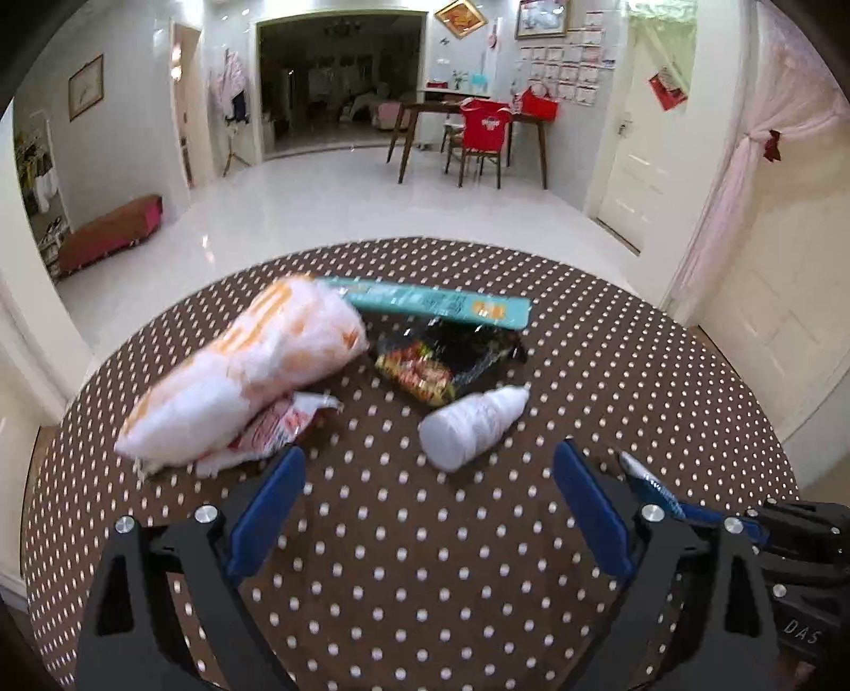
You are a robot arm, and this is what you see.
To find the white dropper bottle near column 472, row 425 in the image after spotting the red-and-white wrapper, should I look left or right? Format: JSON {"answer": "right"}
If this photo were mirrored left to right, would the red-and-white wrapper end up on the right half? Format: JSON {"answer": "yes"}
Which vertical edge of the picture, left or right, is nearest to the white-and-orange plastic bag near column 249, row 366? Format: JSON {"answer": "left"}
